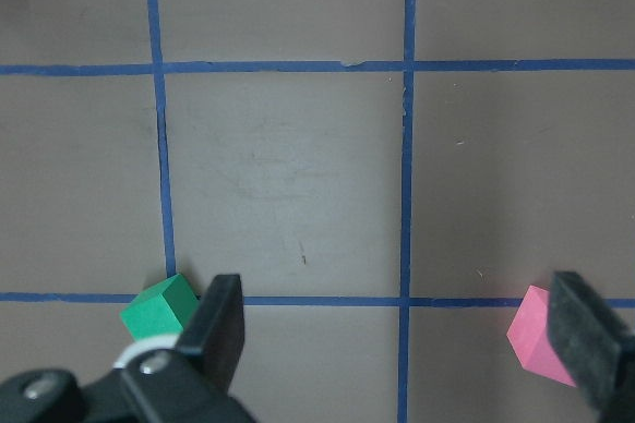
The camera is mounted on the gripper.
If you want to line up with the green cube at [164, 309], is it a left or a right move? left
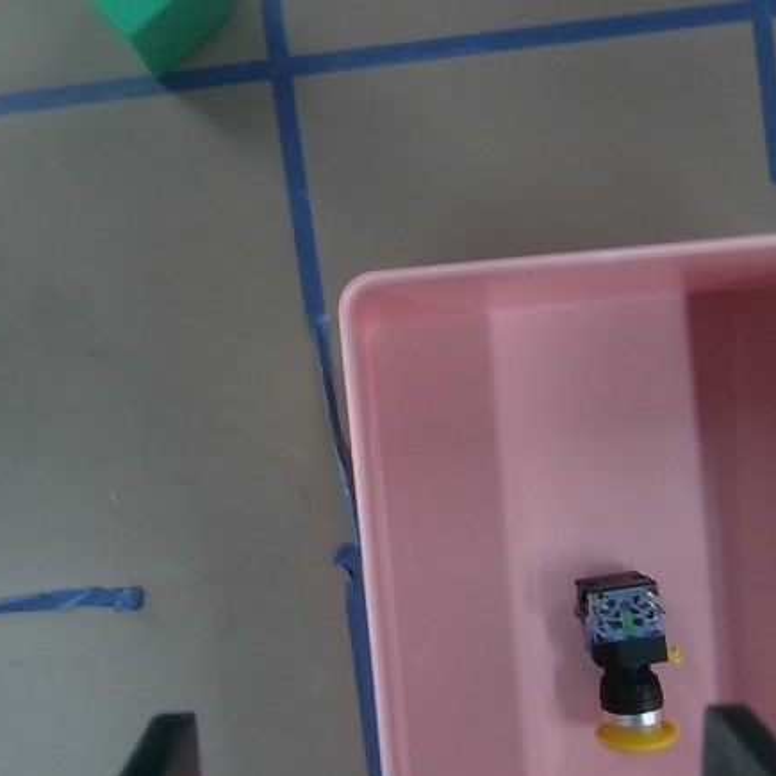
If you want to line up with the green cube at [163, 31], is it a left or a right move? left
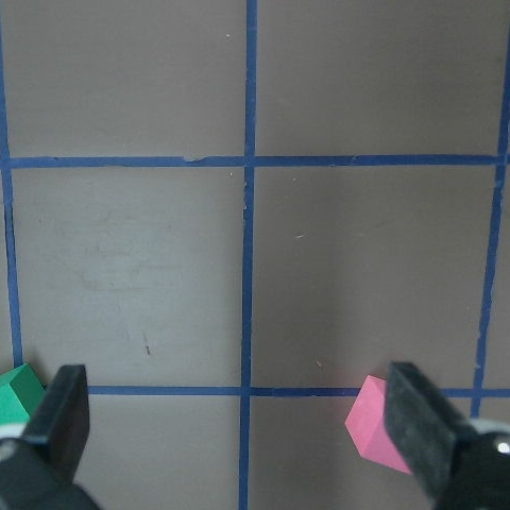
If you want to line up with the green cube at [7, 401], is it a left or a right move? left
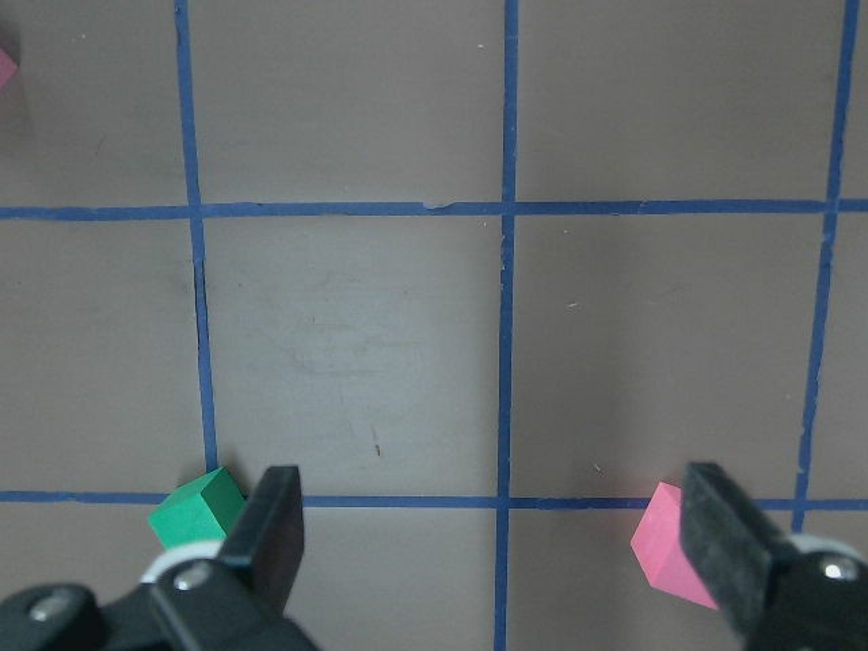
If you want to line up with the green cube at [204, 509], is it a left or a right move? left
